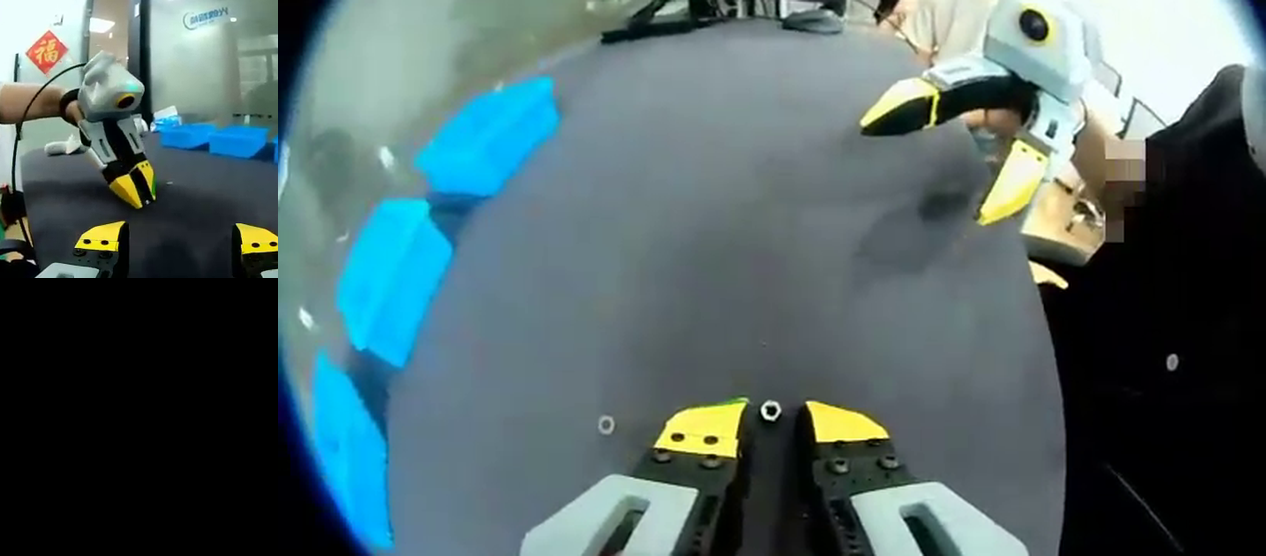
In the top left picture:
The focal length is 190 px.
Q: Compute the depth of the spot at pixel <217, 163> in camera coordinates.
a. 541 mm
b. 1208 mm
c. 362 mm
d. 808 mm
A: c.
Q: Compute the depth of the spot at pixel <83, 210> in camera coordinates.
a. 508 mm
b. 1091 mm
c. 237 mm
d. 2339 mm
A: c.
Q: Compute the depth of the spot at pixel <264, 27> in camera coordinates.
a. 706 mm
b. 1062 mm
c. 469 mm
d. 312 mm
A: c.
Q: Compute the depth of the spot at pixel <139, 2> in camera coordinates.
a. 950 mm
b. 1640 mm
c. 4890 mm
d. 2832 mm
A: a.
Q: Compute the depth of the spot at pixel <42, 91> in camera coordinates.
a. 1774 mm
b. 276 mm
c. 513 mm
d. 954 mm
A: b.
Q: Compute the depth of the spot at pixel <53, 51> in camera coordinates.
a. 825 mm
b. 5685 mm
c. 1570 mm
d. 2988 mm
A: c.
